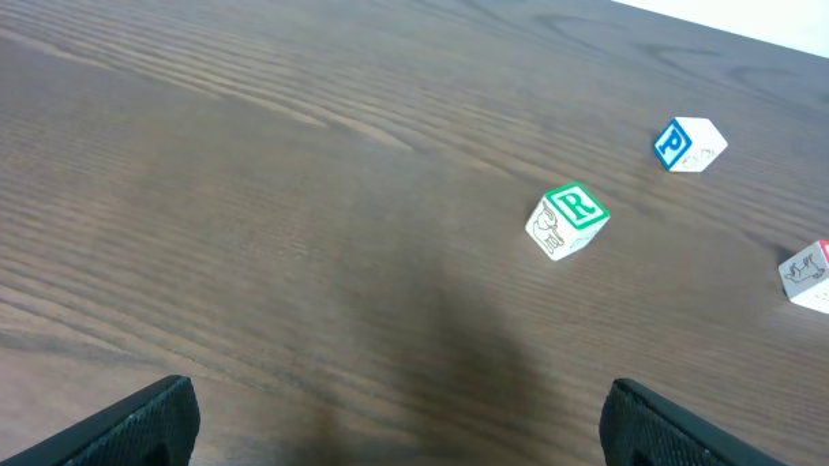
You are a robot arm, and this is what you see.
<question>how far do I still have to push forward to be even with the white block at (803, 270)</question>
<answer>around 6.6 inches</answer>
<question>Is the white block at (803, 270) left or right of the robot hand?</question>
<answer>right</answer>
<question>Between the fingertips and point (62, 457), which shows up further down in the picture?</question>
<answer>point (62, 457)</answer>
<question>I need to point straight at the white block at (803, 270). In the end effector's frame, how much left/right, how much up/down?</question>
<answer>right by 10.0 inches and down by 2.4 inches</answer>
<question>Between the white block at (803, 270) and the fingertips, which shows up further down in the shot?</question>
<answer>the fingertips</answer>
